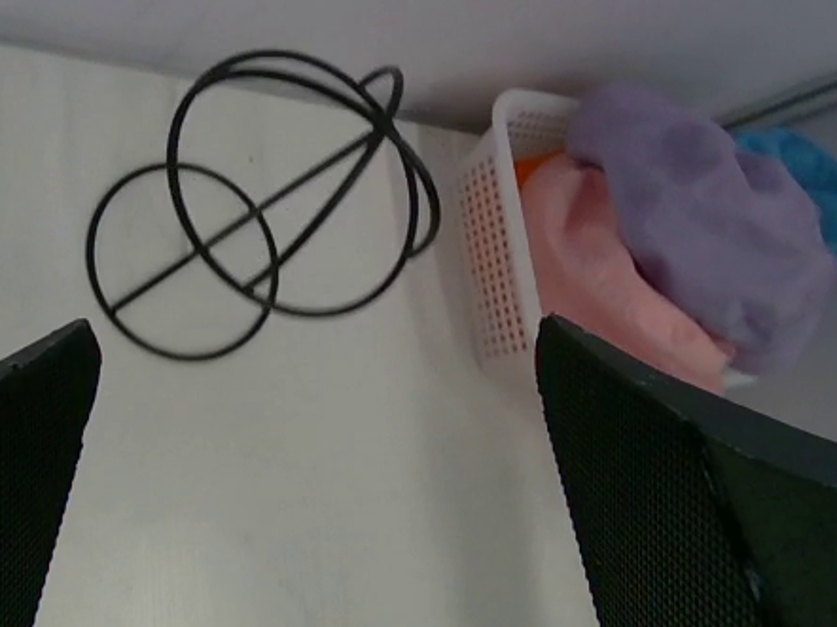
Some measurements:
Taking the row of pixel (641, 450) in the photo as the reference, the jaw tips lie above it.
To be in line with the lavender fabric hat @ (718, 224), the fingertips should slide 0.274 m right.
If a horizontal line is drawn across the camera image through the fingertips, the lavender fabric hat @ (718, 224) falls above it.
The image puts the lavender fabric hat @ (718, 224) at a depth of 0.504 m.
